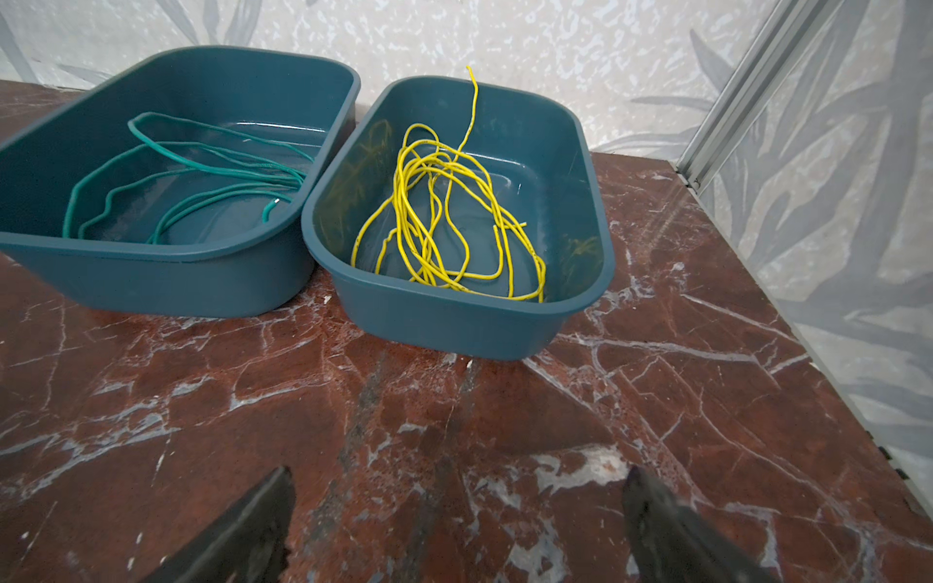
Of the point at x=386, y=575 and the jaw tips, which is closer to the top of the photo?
The jaw tips are closer to the top edge than the point at x=386, y=575.

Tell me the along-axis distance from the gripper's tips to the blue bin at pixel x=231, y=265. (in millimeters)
About 87 millimeters, forward only.

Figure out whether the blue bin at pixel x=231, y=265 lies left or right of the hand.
Left, that's it.

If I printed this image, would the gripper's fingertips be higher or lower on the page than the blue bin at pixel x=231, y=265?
The gripper's fingertips are lower in the image.

